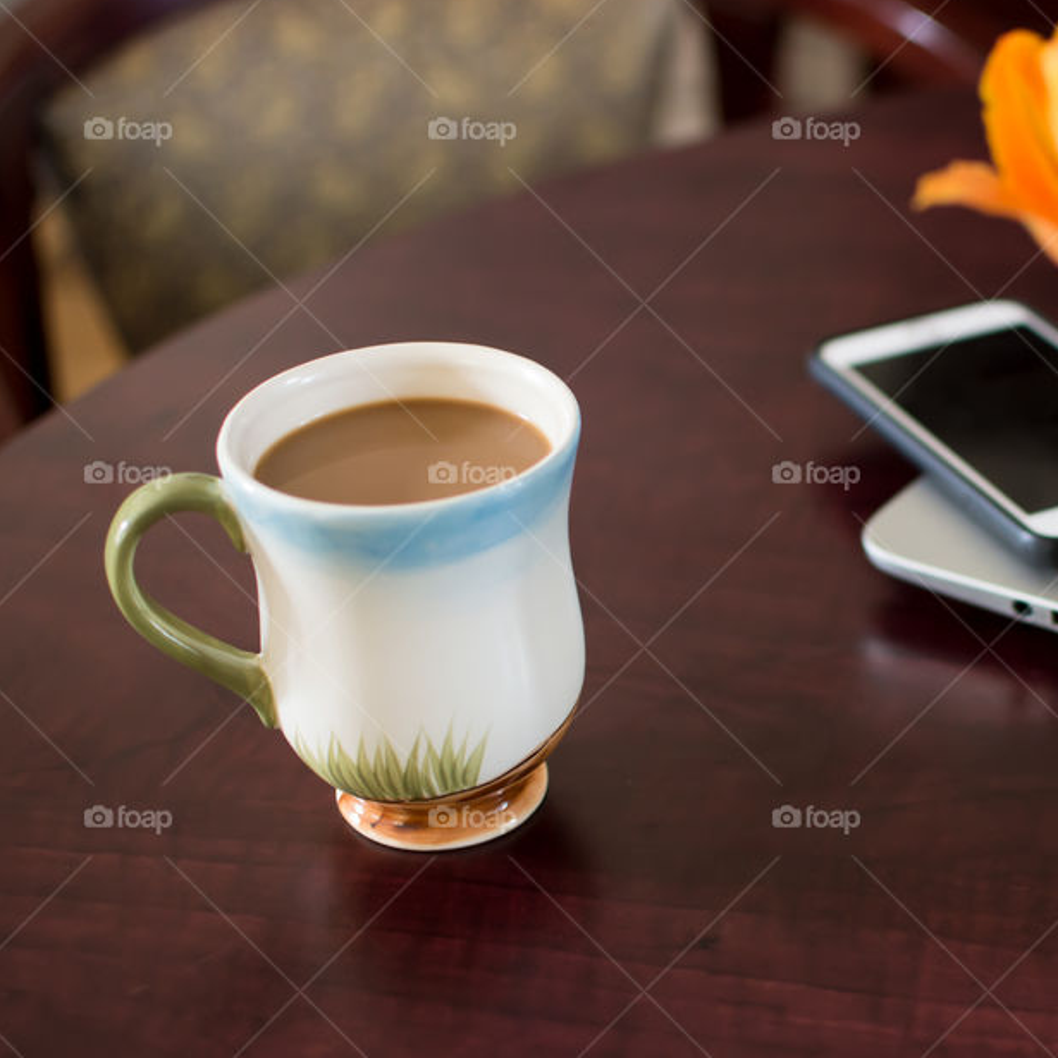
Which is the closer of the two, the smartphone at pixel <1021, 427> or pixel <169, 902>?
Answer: Pixel <169, 902>.
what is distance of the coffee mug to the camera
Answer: 22.6 inches.
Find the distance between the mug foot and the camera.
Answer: 24.3 inches.
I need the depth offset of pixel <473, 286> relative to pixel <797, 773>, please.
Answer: 9.6 inches.
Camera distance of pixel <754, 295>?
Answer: 34.4 inches.
